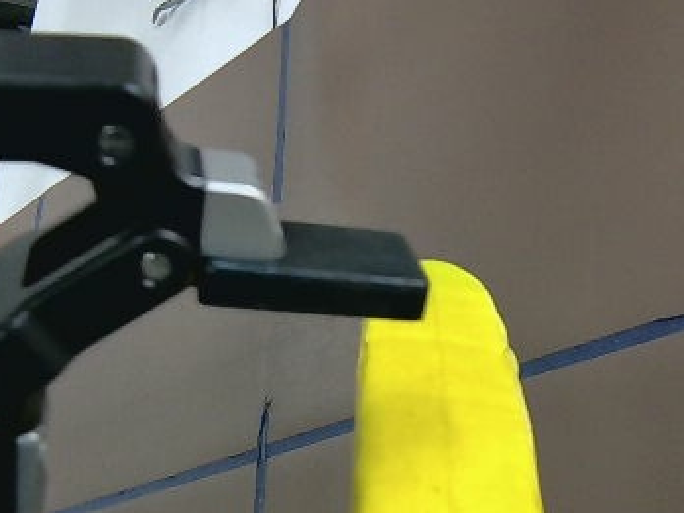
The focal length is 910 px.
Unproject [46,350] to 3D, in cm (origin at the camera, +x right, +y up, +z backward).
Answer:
(-4.7, -1.5, -14.5)

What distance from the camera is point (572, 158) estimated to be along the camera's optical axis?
0.529 metres

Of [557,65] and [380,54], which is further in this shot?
[380,54]

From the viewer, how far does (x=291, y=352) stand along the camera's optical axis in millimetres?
635

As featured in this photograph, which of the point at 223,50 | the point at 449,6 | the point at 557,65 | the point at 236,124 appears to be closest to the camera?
the point at 557,65

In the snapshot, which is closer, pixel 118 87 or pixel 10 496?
pixel 118 87

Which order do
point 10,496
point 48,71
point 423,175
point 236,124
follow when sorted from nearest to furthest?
point 48,71
point 10,496
point 423,175
point 236,124

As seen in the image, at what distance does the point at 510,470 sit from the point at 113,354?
710 millimetres

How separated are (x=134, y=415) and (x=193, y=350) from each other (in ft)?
0.265

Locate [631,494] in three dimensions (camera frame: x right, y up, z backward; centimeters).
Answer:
(13.6, -11.2, -41.7)

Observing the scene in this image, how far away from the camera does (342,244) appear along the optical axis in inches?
6.17

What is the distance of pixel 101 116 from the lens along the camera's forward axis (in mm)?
134

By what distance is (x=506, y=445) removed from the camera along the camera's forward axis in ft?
0.465

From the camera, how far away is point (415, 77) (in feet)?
2.166

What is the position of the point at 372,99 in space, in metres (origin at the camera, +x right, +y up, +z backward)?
(0.023, 0.116, -0.686)

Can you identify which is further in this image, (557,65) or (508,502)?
(557,65)

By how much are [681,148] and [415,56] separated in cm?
24.4

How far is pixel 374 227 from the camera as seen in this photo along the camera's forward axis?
0.644 m

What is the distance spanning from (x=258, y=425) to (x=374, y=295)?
0.495 metres

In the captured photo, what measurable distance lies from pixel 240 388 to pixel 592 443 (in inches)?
11.61

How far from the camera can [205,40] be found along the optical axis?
3.756 feet

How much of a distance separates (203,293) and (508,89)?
1.555 feet

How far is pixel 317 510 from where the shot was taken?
21.89 inches
